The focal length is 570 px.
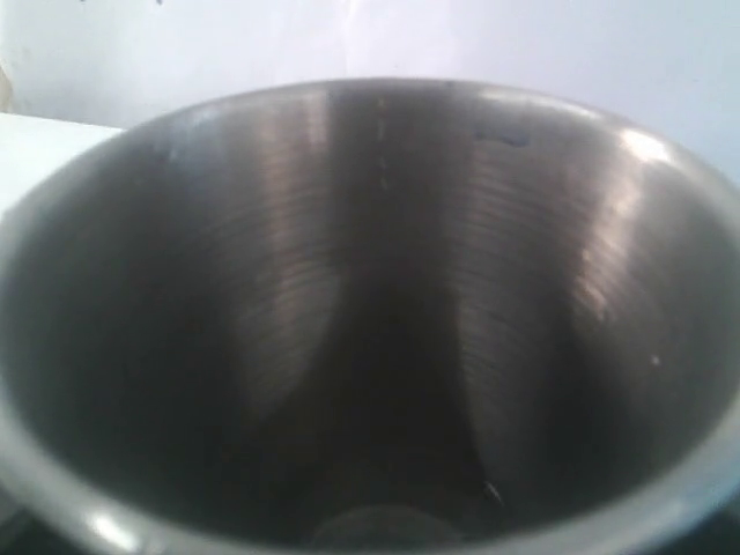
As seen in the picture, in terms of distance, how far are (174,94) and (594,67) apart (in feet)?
1.02

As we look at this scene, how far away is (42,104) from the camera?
49.6cm

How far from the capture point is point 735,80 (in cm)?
33.9

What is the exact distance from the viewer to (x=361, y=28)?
38.6cm

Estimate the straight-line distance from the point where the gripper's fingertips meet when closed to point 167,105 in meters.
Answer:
0.41

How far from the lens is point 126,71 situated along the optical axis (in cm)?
45.7

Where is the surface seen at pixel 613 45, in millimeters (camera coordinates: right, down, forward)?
(148, -125, 348)

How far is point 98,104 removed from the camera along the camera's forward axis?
481 millimetres

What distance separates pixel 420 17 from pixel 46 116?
34.0 cm

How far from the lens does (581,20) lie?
0.34 metres

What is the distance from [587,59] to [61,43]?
0.40 metres

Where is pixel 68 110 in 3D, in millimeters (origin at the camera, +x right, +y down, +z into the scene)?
(-256, -122, 492)

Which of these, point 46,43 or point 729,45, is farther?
point 46,43

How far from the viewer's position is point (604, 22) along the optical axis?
34.2 cm

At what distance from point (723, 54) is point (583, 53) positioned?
77 millimetres

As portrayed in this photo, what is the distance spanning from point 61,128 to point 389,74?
0.828ft

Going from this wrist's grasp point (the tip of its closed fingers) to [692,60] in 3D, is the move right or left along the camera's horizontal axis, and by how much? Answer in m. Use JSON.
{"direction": "right", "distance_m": 0.189}

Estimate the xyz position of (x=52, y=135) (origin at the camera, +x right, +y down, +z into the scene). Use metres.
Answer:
(-0.235, -0.087, 0.428)

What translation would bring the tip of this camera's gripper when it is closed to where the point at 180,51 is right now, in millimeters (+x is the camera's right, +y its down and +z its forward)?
(-143, -186, 314)

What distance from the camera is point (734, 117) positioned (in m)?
0.35

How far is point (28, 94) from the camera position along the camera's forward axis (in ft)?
1.62

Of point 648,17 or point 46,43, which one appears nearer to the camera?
point 648,17

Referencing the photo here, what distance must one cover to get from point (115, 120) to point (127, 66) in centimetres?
5.3
